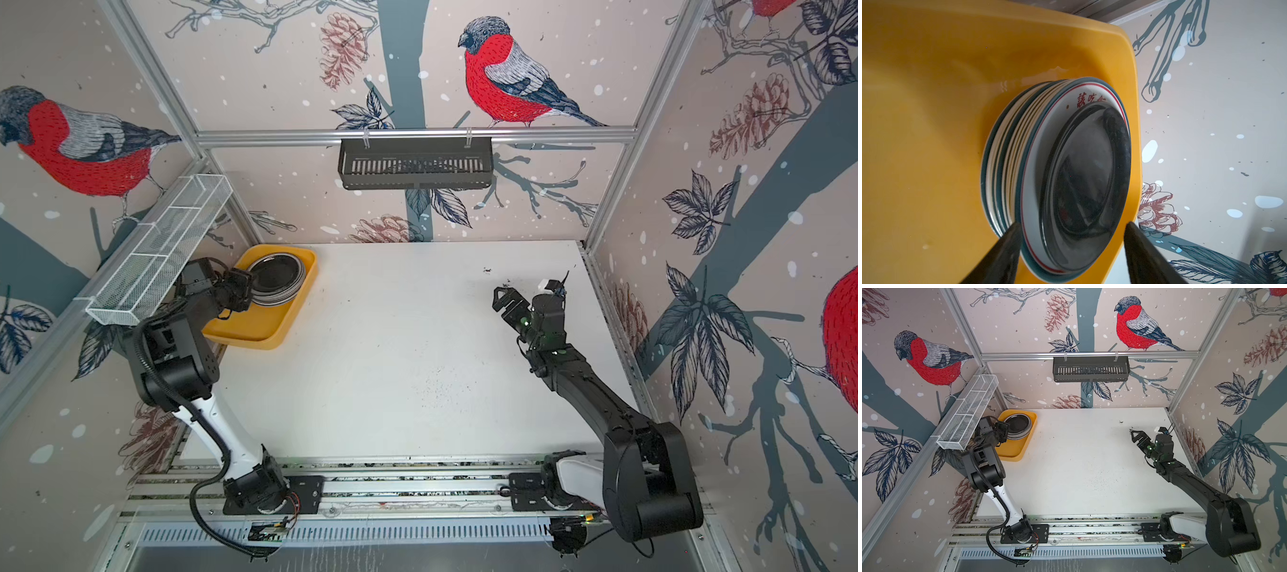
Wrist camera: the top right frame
To line the gripper up with the plastic bin at (920, 123), it needs to move 10.2 centimeters to the left.
Looking down the gripper's axis, the fingertips are behind the plastic bin at (920, 123) by 4.1 centimeters.
